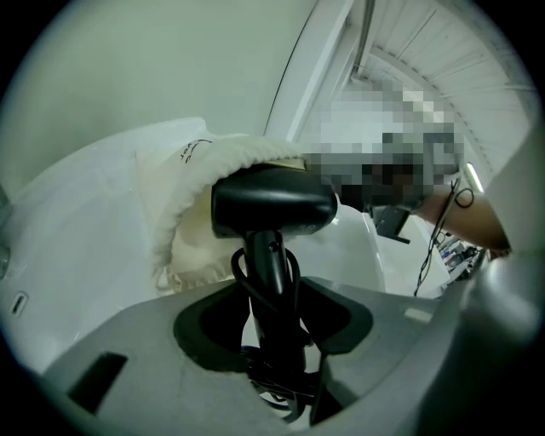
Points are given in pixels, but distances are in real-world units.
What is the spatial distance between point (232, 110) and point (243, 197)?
0.676 meters

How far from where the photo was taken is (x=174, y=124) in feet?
0.773

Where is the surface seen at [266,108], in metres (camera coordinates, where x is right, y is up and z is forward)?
(-0.044, 0.740, 0.740)

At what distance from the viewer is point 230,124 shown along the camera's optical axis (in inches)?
22.14

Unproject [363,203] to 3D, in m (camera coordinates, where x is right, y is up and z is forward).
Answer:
(0.135, 0.017, 0.171)

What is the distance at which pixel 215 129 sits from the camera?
1.647ft

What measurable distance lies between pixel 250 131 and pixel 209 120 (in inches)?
14.56

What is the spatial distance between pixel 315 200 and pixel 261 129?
980 millimetres

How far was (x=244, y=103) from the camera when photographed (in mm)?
545

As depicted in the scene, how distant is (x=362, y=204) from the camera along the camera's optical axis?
0.173 m

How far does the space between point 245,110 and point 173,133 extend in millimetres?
528

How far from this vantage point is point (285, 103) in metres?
0.806

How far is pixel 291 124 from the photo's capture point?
90.3 centimetres

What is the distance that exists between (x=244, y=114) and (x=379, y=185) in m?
0.766

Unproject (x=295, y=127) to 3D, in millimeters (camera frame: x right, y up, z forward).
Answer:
(203, 795, 1020)

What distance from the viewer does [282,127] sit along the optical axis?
929mm

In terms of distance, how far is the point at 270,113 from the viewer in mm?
871
